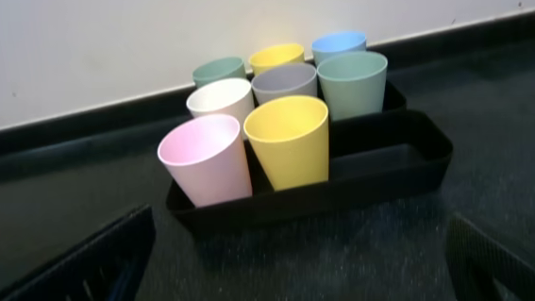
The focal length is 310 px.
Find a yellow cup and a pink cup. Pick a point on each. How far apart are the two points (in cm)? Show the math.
Yellow cup: pixel (286, 130), depth ≈ 31.0 cm
Pink cup: pixel (200, 149), depth ≈ 30.3 cm
Gap in the image plane ≈ 8.7 cm
Depth gap = 31.0 - 30.3 = 0.7 cm
Straight-line distance = √(gap in the image plane² + depth gap²) = √(8.7² + 0.7²) = 8.7 cm
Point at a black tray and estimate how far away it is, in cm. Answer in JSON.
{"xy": [391, 149], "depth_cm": 33.9}
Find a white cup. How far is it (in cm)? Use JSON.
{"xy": [227, 92], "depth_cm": 36.5}
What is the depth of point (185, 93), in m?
0.510
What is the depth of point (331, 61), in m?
0.390
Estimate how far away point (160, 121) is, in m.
0.532
